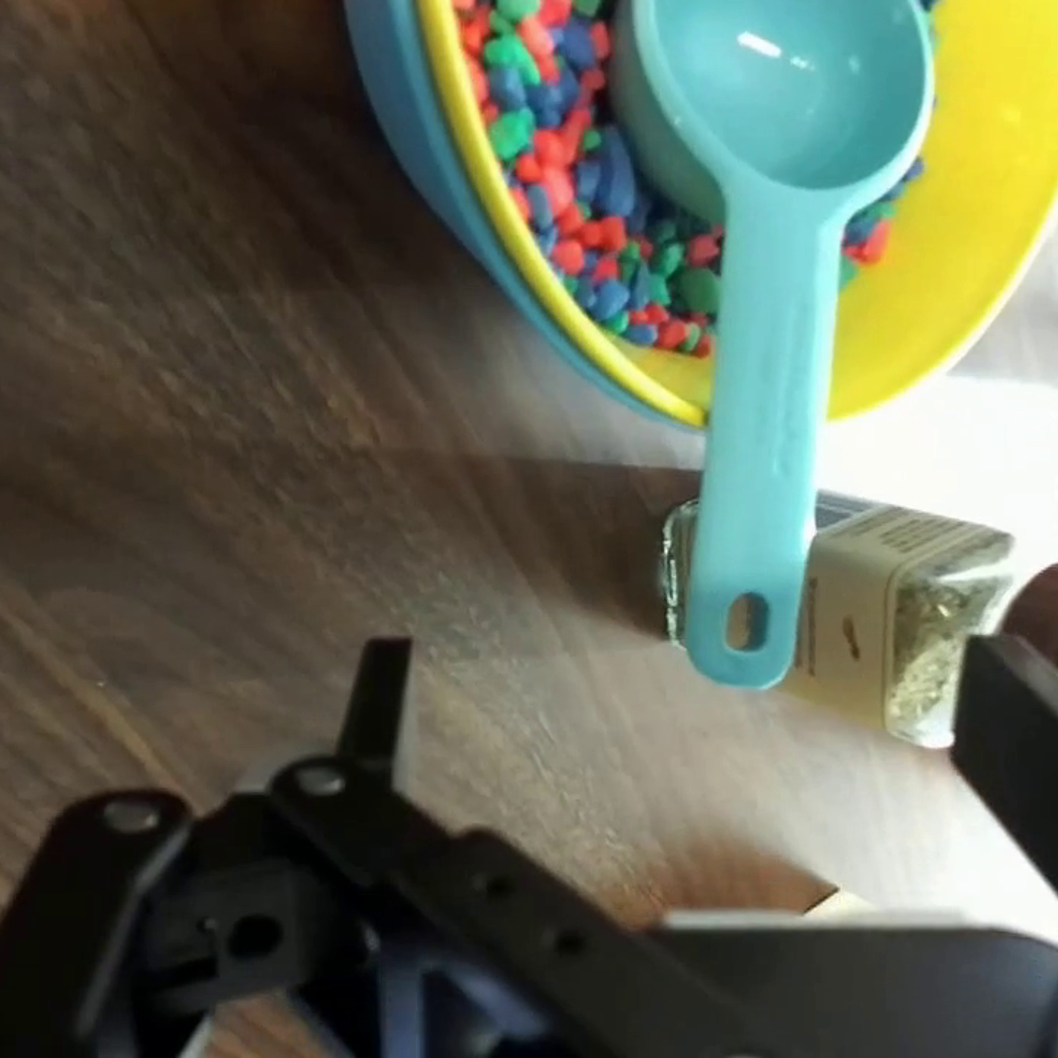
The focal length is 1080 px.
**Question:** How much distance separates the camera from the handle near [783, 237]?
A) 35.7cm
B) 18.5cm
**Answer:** B)

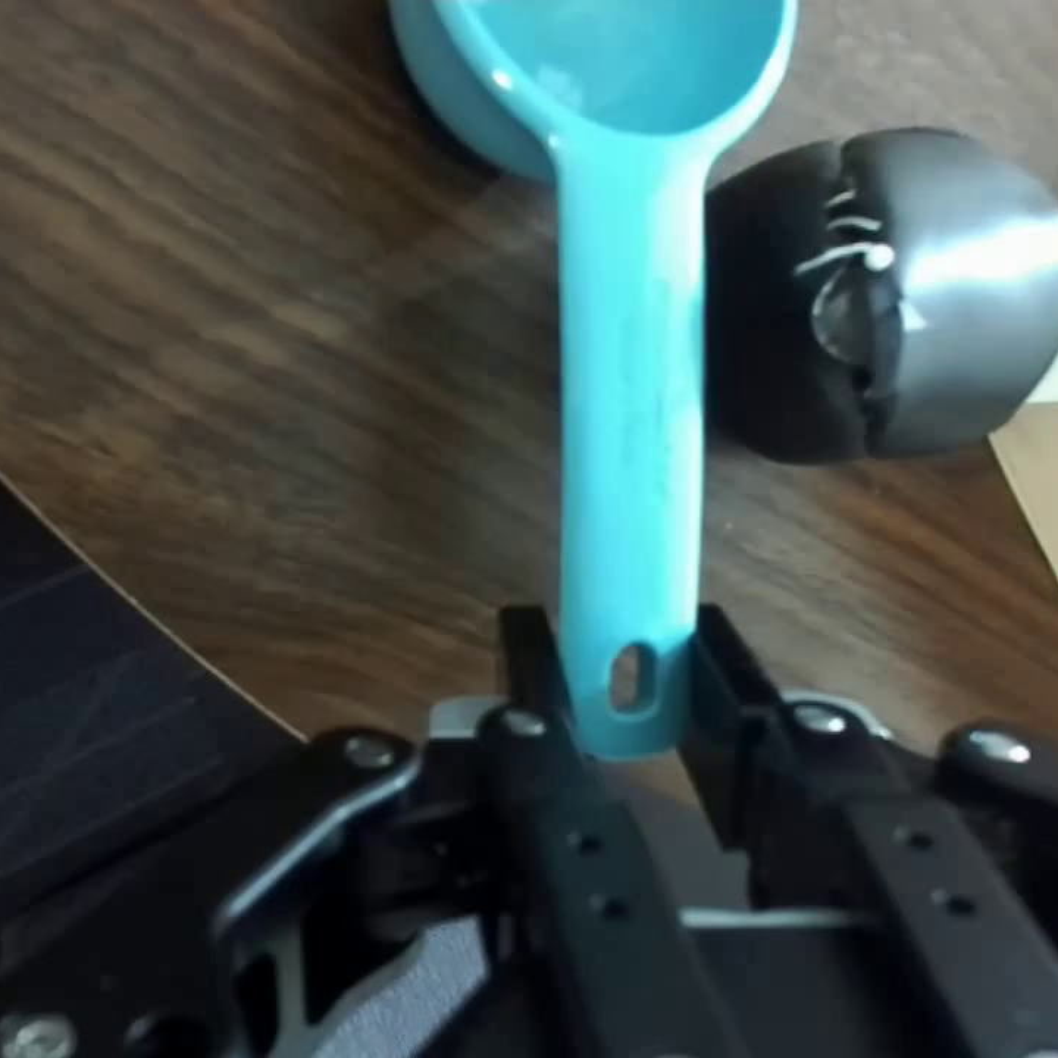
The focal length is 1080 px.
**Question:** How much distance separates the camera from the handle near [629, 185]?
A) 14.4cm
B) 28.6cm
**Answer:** A)

